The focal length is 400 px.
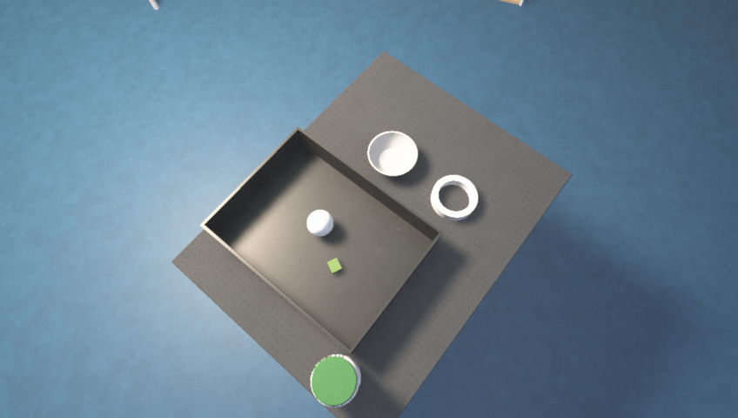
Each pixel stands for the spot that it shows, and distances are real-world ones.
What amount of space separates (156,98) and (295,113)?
2.206 ft

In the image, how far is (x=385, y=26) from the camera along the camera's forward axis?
207.7 cm

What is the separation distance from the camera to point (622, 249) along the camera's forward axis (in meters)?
1.669

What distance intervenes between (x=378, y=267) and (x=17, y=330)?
1569mm

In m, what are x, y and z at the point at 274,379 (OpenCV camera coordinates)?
(-0.349, 0.630, 1.497)

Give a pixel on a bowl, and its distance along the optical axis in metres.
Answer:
(392, 153), 0.969 metres

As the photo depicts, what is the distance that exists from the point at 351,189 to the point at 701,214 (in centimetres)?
165.4

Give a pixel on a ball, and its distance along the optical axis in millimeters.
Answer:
(320,223), 851 millimeters

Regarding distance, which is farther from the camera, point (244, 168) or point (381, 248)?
point (244, 168)

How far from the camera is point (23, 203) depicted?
1.739 meters

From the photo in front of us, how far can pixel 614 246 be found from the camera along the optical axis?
1.674 m

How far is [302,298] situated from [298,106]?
4.154 ft

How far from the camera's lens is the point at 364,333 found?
75.8 cm

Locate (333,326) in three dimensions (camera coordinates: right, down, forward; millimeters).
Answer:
(-72, 242, 831)

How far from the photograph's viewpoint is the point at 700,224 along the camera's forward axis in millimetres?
1707

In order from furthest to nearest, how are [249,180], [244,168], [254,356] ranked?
[244,168], [254,356], [249,180]

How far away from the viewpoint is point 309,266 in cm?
87.5

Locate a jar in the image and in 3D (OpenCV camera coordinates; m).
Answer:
(335,380), at (-0.055, 0.281, 0.666)

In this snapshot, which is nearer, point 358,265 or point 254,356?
point 358,265

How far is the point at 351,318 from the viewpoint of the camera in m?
0.837
